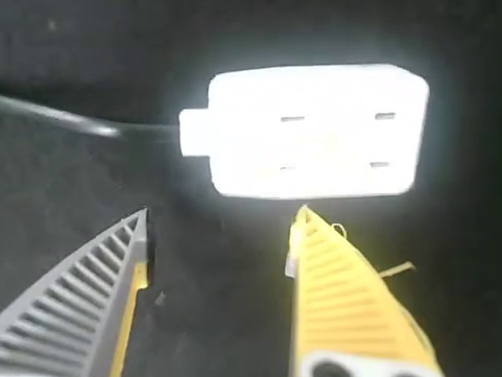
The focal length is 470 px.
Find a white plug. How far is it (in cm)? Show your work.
Location: (300, 131)
Edge pixels: (180, 135), (422, 129)
Apparent size = √((422 - 180)² + (135 - 129)²) = 242 px
True size ≈ 5.8 cm
Depth = focal length · true size / apparent size = 470 · 5.8 / 242 = 11.3 cm
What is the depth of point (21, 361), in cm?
7.8
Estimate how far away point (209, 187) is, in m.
0.137
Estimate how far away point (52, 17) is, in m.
0.121
